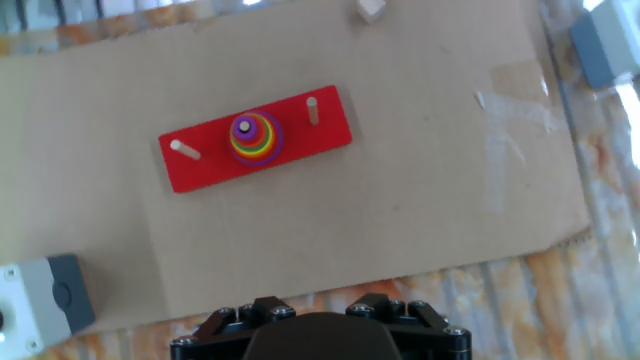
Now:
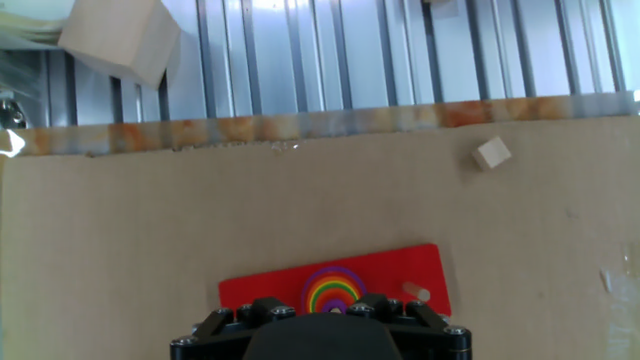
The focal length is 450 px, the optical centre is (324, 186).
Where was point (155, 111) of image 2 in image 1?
[92, 12]
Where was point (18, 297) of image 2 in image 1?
out of view
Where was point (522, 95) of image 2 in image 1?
out of view
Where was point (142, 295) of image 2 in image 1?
[98, 158]
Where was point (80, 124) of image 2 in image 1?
[30, 30]
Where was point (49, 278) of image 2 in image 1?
[20, 155]
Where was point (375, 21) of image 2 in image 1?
out of view
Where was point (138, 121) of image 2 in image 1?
[79, 22]
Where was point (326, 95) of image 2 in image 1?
out of view
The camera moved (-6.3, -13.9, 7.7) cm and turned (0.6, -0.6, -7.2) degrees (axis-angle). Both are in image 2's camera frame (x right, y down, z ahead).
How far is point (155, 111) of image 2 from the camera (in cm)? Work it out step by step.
Match in image 1: (92, 12)
Lens distortion: small
With the camera's turn undone = (92, 12) rotated by (-0.6, 0.6, 7.2) degrees = (122, -9)
Shift in y = -9 - 111 = -120 px
Pixels from centre = -9 - 186 = -195 px
Depth = (focal length * move down - pixels from centre * move ahead) / shift = (450 * (-13.9) - (-195) * 7.7) / (-120) = (-6255 - (-1501.5)) / (-120) = -4753.5 / (-120) = 39.6 cm
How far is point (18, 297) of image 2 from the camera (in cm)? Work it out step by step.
Match in image 1: out of view, so can't triangulate
Depth by eye ~ 36.9 cm
